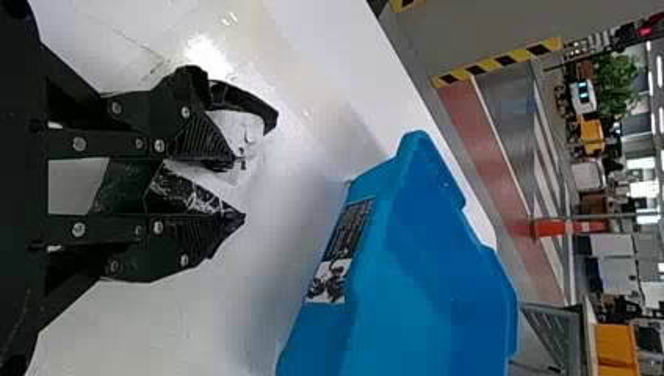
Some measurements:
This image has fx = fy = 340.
<question>Which is the more faraway one, the surface at 501,267 or the surface at 378,243?</question>
<answer>Probably the surface at 501,267.</answer>
<question>Which is the more faraway one, the surface at 191,342 or the surface at 575,185?</question>
<answer>Probably the surface at 575,185.</answer>
<question>Which is the more faraway one, the surface at 252,300 or the surface at 207,191?</question>
<answer>Probably the surface at 252,300.</answer>
<question>Work out how far the surface at 602,295 is from the camera's viewpoint. Measure in cm. Roughly is fine.</question>
<answer>I'd estimate 703 centimeters.</answer>
